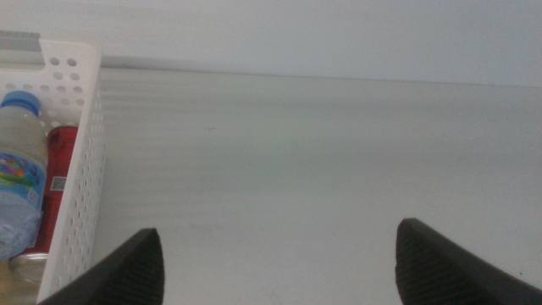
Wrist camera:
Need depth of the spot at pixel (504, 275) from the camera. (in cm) 8.3 cm
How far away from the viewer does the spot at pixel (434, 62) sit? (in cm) 64.1 cm
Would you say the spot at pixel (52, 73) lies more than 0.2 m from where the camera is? yes
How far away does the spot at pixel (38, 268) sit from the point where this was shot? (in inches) 12.6 in
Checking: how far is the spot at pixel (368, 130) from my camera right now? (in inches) 23.9 in
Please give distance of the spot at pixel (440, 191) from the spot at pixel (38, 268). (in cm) 48.5 cm
